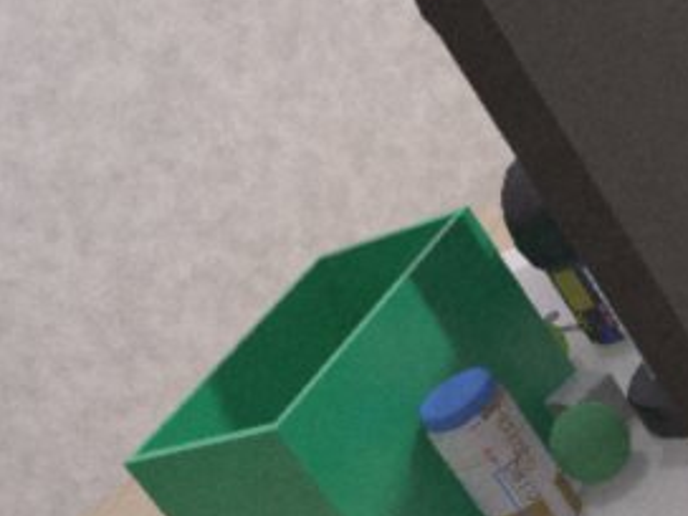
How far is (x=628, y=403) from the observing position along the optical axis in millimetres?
1299

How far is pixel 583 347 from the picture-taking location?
1.486 metres

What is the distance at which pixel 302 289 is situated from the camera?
1.426m

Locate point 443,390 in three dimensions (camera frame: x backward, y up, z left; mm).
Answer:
(-1204, -105, -78)

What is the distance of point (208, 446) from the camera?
3.893 feet

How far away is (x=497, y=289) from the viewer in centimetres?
131.7

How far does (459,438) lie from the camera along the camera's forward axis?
3.818 feet

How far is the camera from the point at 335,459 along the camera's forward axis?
1.156m

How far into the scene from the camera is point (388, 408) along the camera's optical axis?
1203 millimetres

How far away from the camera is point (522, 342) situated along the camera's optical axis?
132.3 centimetres
